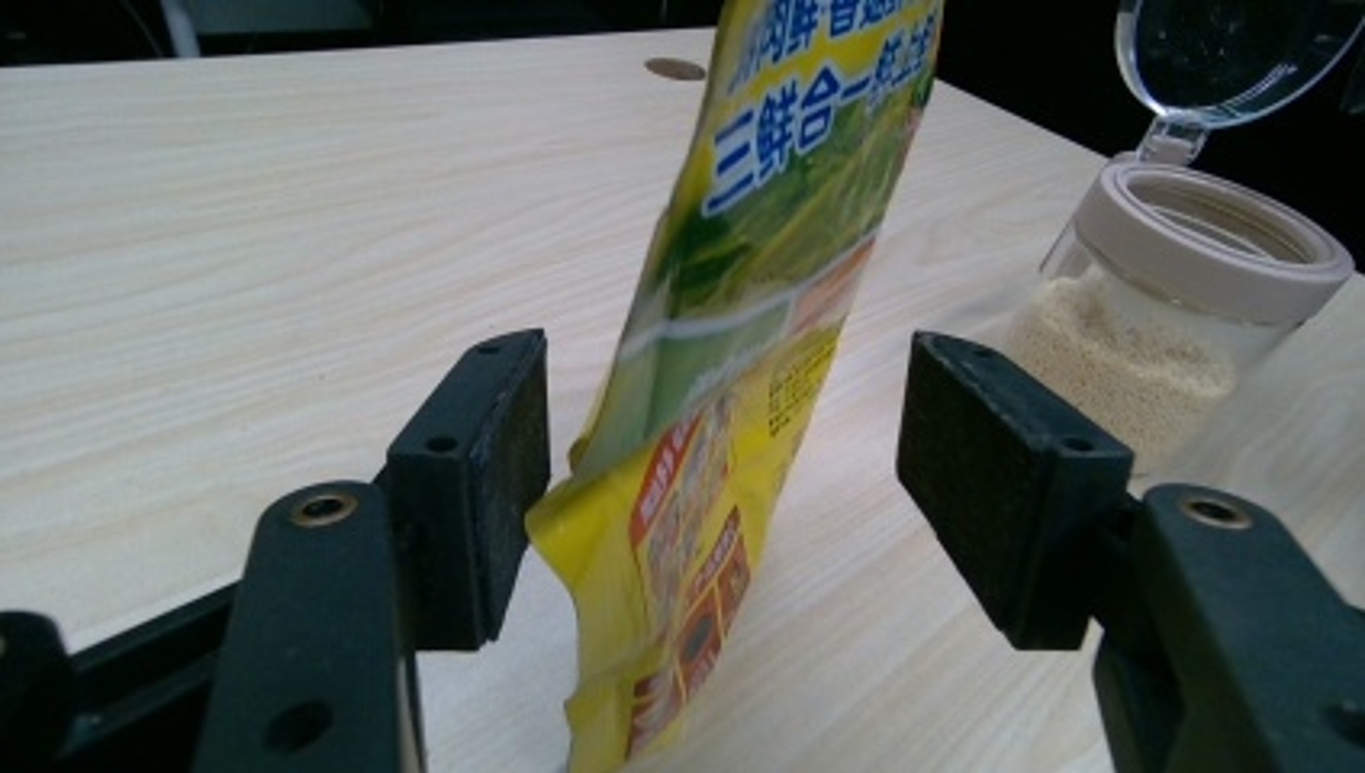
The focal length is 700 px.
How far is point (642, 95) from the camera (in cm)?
48.8
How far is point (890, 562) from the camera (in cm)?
22.3
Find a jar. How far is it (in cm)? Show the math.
Position in the image: (1192, 268)
Opposite edges: (1076, 209), (1251, 371)
Size in the image = √((1251 − 1076)² + (371 − 209)²) = 238 px
Actual size ≈ 8.0 cm
Distance = focal length × actual size ÷ size in the image = 700 × 8.0 ÷ 238 = 23.5 cm
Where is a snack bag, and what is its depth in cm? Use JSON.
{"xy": [645, 529], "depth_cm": 10.1}
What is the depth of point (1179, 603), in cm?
6.0
